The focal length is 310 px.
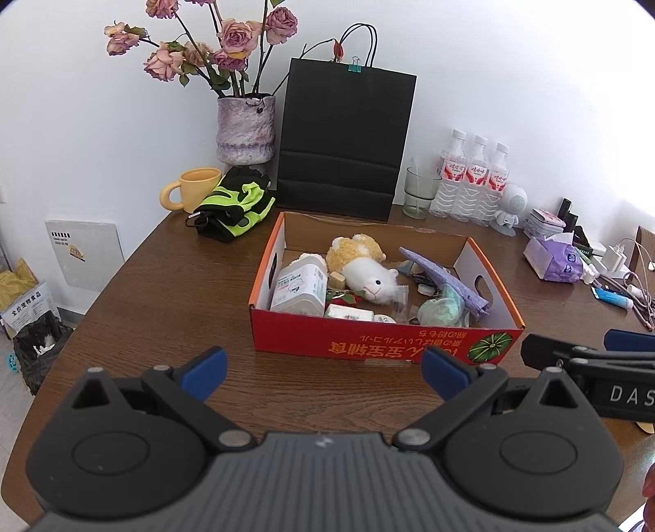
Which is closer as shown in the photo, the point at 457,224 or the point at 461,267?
the point at 461,267

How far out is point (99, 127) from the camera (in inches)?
25.12

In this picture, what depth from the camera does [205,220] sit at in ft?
1.663

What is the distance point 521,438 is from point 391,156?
0.604 meters

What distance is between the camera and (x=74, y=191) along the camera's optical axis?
2.478 ft

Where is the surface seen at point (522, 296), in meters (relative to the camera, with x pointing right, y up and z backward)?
(0.373, -0.042, -0.492)

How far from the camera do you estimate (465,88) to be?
57.2cm

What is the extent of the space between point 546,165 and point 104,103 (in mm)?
1265

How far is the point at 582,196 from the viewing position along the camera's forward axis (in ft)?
2.258

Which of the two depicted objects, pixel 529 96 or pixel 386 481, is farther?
pixel 529 96

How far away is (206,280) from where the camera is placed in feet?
1.425

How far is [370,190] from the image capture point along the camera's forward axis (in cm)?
62.8

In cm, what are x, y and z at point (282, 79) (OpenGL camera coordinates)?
(-9.9, 44.4, -58.9)

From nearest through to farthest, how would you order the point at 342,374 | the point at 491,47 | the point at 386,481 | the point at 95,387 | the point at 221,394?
1. the point at 386,481
2. the point at 95,387
3. the point at 221,394
4. the point at 342,374
5. the point at 491,47

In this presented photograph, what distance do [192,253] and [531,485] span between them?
52.9 cm

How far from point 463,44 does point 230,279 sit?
2.343 ft

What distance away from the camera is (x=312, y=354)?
1.125 feet

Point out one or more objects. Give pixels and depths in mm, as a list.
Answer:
- stuffed toy [369, 270]: 409 mm
- small white packet [349, 314]: 312 mm
- bottle [301, 289]: 349 mm
